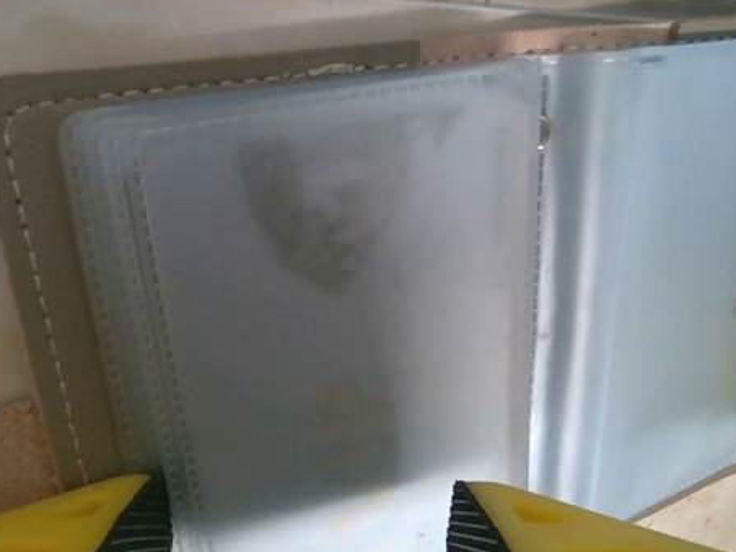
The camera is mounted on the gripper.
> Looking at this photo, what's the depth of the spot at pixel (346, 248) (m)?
around 0.086 m
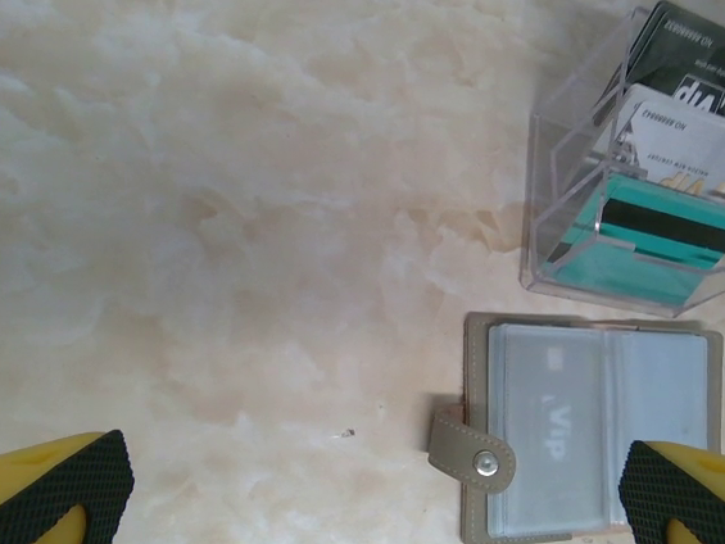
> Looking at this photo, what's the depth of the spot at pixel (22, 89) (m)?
around 0.188 m
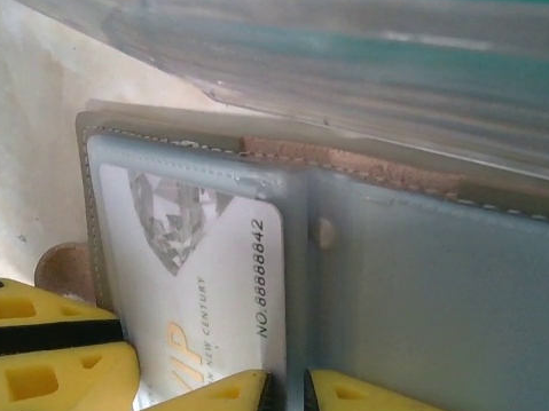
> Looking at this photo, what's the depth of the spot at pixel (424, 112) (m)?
around 0.069 m
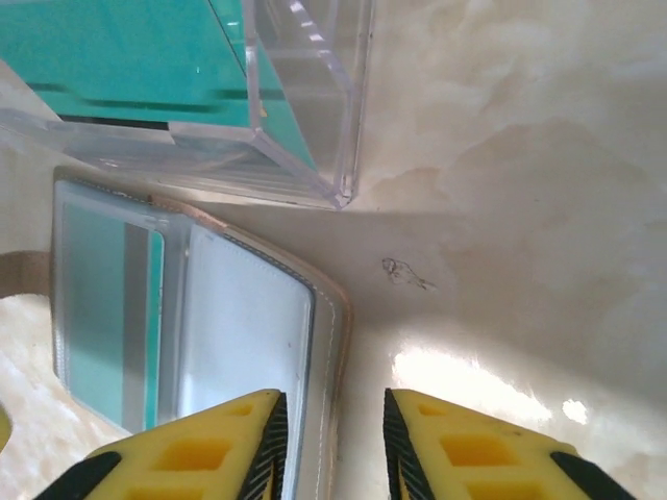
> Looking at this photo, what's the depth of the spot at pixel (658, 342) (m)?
around 0.094 m
